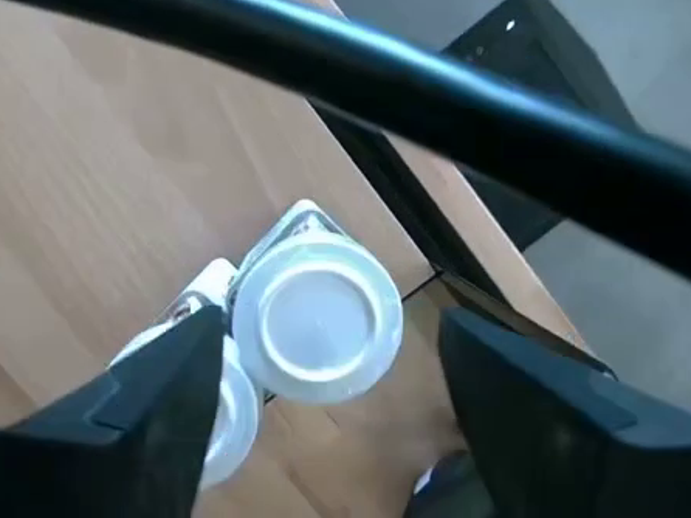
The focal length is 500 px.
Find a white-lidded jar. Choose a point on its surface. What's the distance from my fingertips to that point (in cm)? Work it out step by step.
Where the fingertips would meet: at (331, 327), depth ≈ 10.9 cm
White-lidded jar: at (313, 292), depth ≈ 13.4 cm
Ahead = object depth - fingertip depth = 13.4 - 10.9 = 2.5 cm
Right of the fingertips ≈ -0.2 cm
Down from the fingertips ≈ -0.5 cm
Total distance = √(ahead² + right² + down²) = √(2.5² + (-0.2)² + (-0.5)²) = 2.6 cm
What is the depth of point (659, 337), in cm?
104.6
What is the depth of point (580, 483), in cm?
6.2
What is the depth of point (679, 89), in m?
1.053
